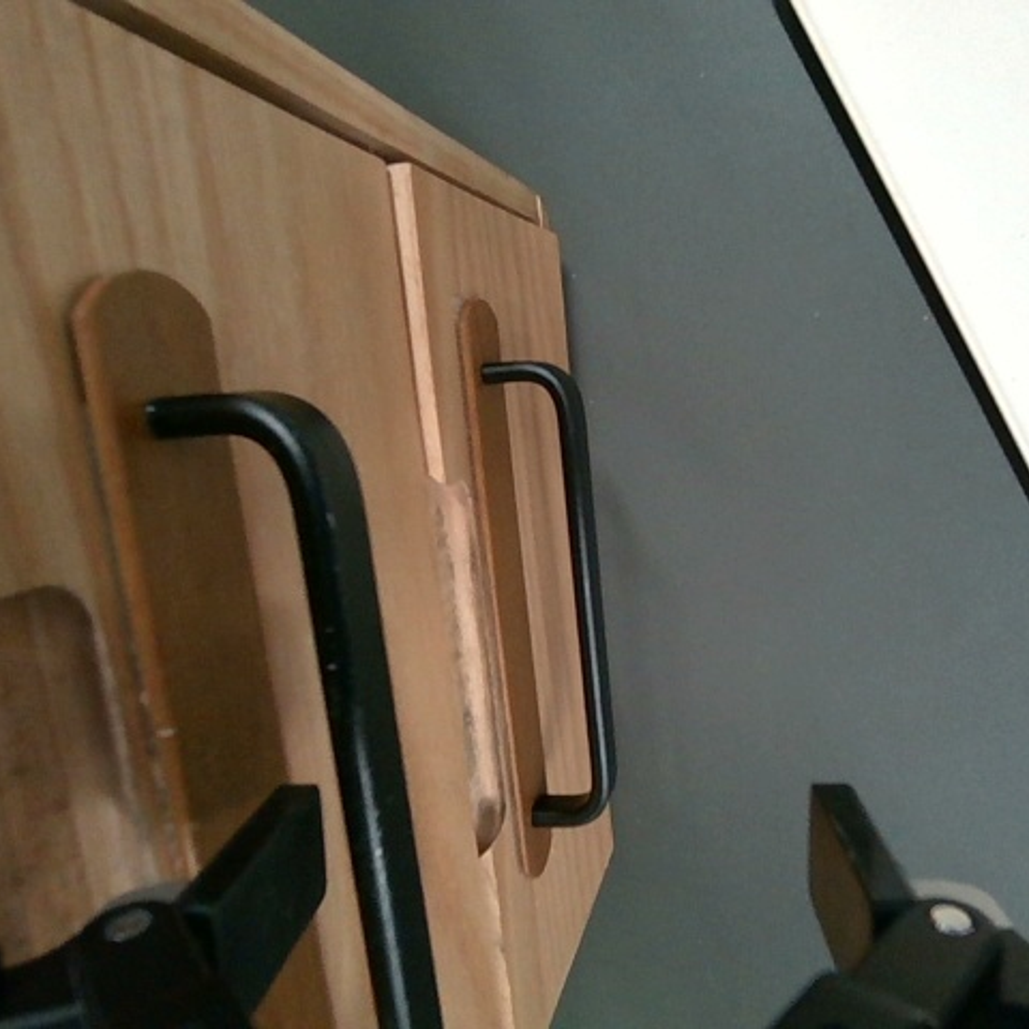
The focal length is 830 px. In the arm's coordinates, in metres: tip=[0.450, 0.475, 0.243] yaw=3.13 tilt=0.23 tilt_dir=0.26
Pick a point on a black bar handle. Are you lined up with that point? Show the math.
Black bar handle: pixel (288, 427)
Spot straight below the gripper: (708, 523)
Gap right in the image: about -0.038 m
Gap up in the image: about 0.071 m
Image right, in the arm's axes = (cos(yaw), sin(yaw)) = (cos(3.13), sin(3.13)) = (-1.000, 0.012)
Image up, in the arm's axes = (-sin(yaw), cos(yaw)) = (-0.012, -1.000)
Move = gap right * image right + gap up * image up = -0.038 * (-1.000, 0.012) + 0.071 * (-0.012, -1.000) = (0.037, -0.071) m
New position = tip + move = (0.450, 0.475) + (0.037, -0.071) = (0.487, 0.404) m
Distance to move = sqrt(0.037^2 + (-0.071)^2) = 0.080 m
Lined up (within 0.02 m)? 0.080 >= 0.02, so no
